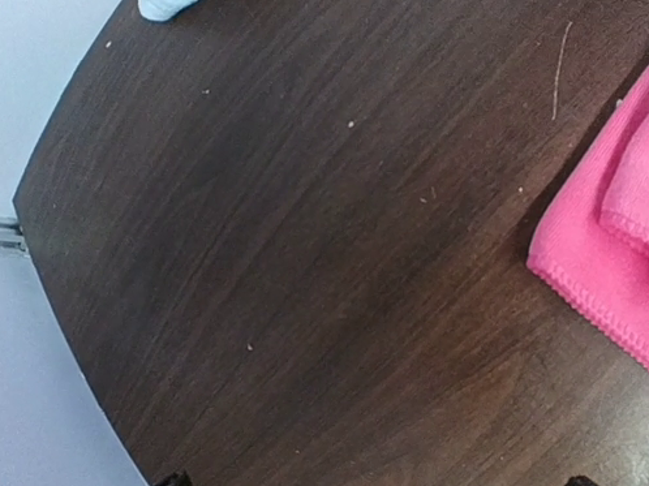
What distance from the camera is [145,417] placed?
272 mm

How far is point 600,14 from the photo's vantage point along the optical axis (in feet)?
0.542

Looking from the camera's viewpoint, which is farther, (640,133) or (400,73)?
(400,73)

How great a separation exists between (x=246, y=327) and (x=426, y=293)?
0.102 metres

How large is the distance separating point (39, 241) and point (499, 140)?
392 millimetres

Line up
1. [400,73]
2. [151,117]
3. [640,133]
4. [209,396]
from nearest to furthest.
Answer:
[640,133] → [400,73] → [209,396] → [151,117]

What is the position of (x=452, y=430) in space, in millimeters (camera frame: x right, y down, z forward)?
(58, 85, 181)

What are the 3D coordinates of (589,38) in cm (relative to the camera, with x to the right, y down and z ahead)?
(12.3, -10.1, 16.7)

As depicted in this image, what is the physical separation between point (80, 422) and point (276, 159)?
11.90 inches

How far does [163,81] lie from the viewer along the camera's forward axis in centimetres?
29.3

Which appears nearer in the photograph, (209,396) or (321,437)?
(321,437)

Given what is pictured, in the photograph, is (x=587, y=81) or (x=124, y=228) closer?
(x=587, y=81)

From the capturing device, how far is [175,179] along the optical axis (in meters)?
0.274

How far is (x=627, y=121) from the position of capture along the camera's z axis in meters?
0.149

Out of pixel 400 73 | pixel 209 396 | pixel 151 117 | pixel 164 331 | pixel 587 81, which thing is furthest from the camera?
pixel 151 117

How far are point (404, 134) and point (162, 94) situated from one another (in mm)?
186

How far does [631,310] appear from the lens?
144 millimetres

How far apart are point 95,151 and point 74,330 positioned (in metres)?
0.145

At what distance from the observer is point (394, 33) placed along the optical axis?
0.213 m

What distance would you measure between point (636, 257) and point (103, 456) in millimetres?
411

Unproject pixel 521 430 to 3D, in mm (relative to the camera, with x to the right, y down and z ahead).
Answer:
(86, 82, 166)

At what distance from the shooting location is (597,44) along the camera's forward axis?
16.5 centimetres

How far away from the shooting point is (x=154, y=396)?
268 millimetres
